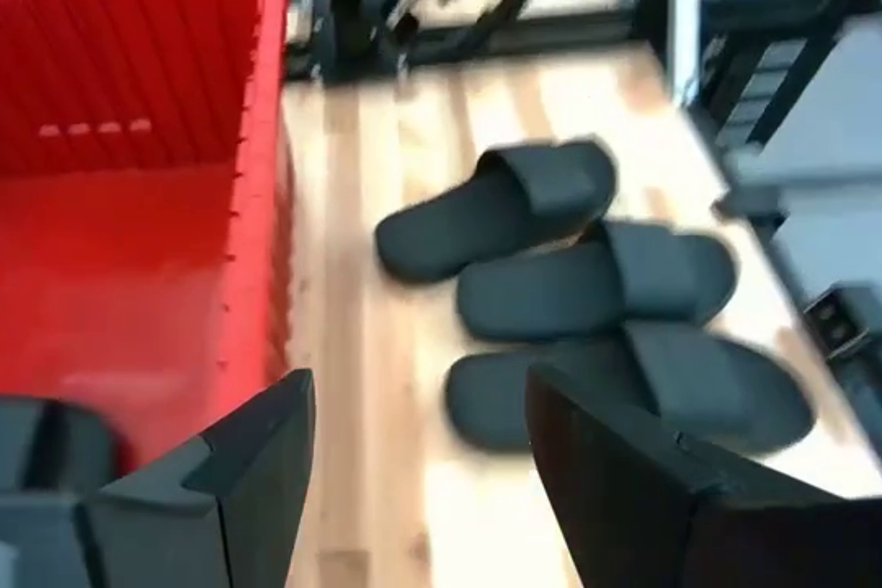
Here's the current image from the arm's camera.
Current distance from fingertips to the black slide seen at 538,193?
40.2 cm
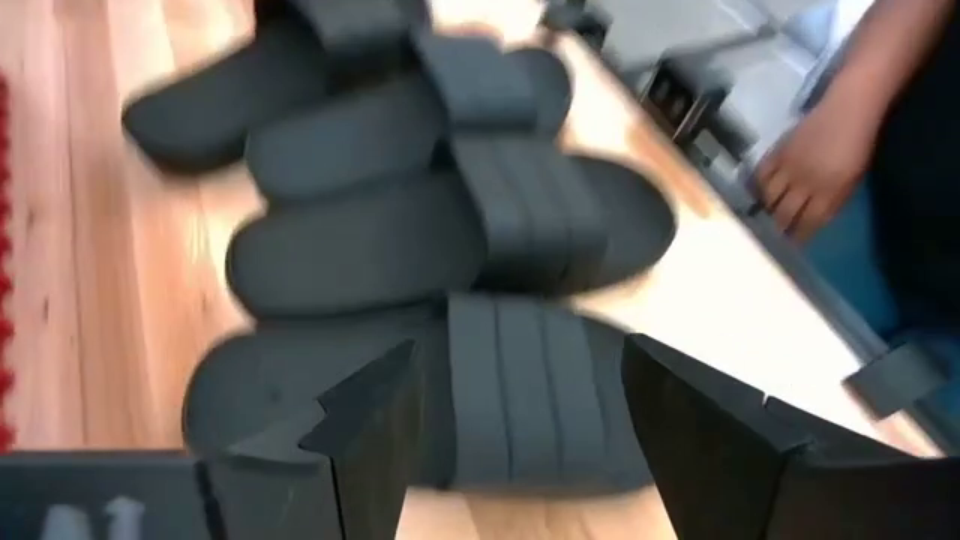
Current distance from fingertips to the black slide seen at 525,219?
15.1 cm
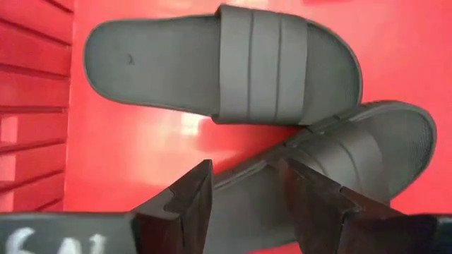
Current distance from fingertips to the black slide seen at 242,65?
8.1 cm
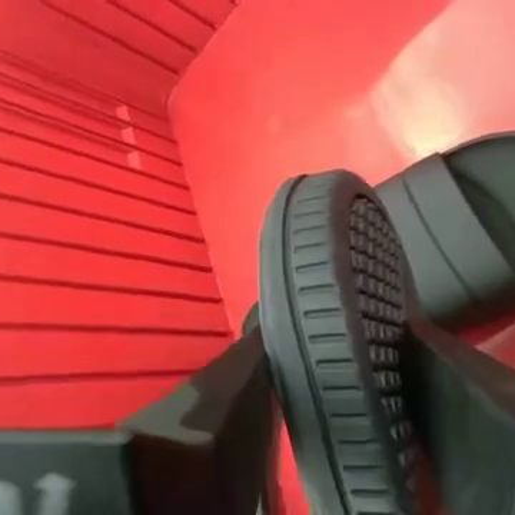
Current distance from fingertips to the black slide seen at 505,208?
16.6 cm
